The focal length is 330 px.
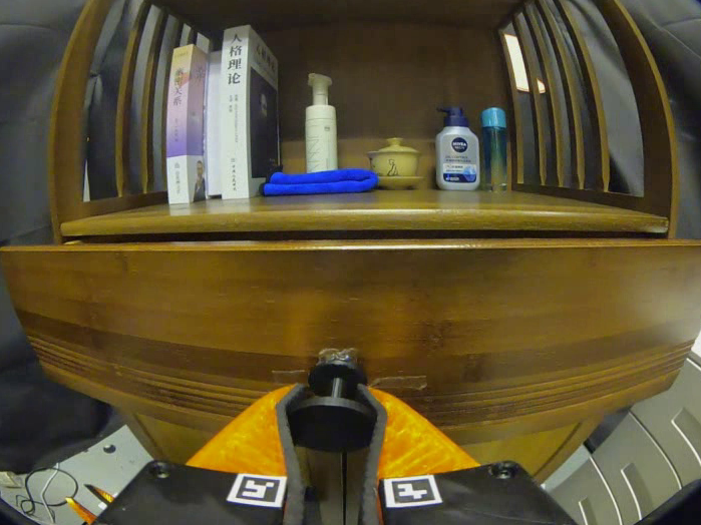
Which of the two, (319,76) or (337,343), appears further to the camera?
(319,76)

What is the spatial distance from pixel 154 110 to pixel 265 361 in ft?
1.31

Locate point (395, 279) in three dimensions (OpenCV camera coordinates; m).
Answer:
(0.023, 0.010, 0.164)

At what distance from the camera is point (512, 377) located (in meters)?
0.17

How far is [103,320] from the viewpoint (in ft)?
0.58

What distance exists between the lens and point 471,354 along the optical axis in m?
0.17

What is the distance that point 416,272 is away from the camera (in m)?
0.16

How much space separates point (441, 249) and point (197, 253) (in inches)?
4.97

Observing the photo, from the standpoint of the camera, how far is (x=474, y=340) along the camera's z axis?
0.559 feet

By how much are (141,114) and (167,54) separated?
0.13m

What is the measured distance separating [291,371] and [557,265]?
16.4 cm

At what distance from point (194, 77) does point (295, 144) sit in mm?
225

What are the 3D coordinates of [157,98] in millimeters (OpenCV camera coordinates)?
(-258, -254, 334)

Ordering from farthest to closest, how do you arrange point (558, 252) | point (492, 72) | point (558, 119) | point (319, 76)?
point (492, 72) > point (319, 76) > point (558, 119) > point (558, 252)

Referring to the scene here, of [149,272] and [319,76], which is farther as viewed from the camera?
[319,76]

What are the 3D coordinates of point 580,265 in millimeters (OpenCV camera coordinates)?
(131, 2, 154)

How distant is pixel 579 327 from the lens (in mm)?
163

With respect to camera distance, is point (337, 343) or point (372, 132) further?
point (372, 132)

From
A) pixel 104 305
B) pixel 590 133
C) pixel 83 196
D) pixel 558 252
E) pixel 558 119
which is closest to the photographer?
pixel 558 252

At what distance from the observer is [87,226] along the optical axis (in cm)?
21.6

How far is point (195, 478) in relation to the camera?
0.209ft

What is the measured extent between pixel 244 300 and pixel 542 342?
0.17 metres

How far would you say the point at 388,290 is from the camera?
0.17m
